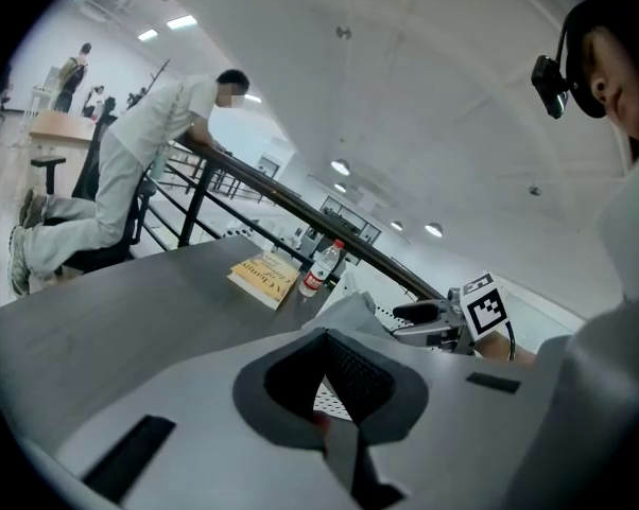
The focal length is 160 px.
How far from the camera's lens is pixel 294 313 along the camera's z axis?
0.447m

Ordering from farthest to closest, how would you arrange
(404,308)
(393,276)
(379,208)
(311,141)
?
(379,208) > (311,141) > (393,276) > (404,308)

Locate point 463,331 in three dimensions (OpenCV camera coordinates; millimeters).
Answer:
(222, 121, 185)

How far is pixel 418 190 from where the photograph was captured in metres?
4.195

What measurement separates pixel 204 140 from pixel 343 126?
4151 mm

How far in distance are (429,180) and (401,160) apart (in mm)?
923

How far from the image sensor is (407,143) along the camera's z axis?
2.941 meters

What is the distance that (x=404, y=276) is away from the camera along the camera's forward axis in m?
0.734

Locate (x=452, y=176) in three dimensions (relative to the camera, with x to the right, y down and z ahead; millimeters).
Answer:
(3098, -1821, 2842)

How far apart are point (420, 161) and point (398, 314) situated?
4396 millimetres

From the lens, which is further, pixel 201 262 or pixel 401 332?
pixel 201 262

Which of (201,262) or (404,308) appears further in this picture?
(201,262)

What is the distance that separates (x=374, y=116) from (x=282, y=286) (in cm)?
404.7

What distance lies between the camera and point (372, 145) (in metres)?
3.699

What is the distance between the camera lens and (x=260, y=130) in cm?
423.1

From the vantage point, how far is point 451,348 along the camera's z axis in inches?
7.81

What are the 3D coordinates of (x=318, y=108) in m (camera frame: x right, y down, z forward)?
(-0.034, -3.445, 2.970)

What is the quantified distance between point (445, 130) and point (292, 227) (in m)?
6.740

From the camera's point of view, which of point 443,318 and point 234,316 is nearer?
point 443,318

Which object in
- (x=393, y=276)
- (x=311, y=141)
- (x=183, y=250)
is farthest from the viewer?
(x=311, y=141)

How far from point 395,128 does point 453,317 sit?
4075mm

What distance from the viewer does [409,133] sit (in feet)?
8.615

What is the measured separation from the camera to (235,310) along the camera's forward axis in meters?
0.333
